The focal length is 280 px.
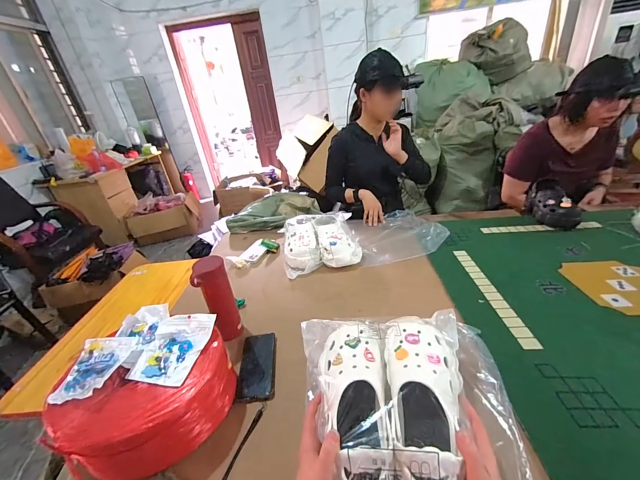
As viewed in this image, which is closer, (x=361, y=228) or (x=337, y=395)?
(x=337, y=395)

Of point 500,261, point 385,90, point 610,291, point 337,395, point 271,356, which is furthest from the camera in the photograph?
point 385,90

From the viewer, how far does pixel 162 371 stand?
0.500m

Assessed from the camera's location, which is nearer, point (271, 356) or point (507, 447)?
point (507, 447)

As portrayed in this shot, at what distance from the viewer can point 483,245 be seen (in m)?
1.003

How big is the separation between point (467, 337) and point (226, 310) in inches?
22.22

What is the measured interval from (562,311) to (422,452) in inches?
22.34

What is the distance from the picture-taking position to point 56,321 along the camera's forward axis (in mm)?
1636

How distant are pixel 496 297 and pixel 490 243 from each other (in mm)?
328

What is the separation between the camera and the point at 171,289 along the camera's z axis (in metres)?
0.974

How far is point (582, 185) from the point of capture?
4.665 feet

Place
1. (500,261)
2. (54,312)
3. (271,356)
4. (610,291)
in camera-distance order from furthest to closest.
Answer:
1. (54,312)
2. (500,261)
3. (610,291)
4. (271,356)

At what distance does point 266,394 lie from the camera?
58.0 centimetres

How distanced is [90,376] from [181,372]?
0.505ft

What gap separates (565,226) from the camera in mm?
1057

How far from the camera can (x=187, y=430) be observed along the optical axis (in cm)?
48.0

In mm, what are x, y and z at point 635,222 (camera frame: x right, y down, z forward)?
(1188, -65, 1059)

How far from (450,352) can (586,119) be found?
4.699ft

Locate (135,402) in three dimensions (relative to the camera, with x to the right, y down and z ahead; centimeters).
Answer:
(-28.9, 25.5, 44.1)

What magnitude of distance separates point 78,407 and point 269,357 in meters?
0.334

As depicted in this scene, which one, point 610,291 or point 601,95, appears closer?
point 610,291

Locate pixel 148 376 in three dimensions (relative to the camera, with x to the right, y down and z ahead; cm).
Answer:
(-30.2, 24.1, 49.7)

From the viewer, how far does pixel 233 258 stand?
40.71 inches
